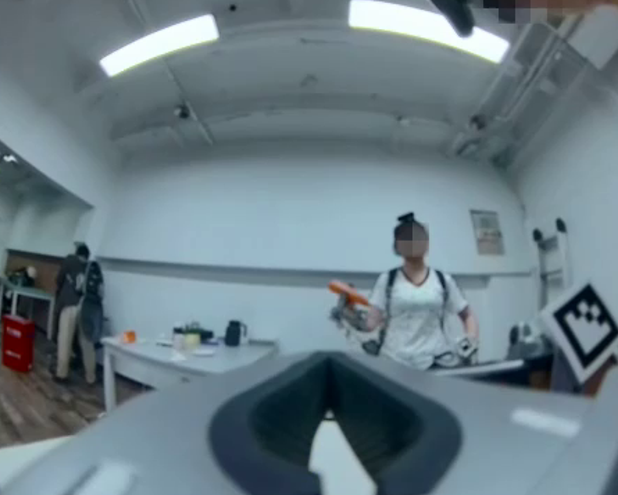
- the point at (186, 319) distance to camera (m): 2.05
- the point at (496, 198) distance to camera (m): 2.07
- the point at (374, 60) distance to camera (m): 1.59
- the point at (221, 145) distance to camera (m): 2.56
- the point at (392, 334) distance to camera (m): 0.99
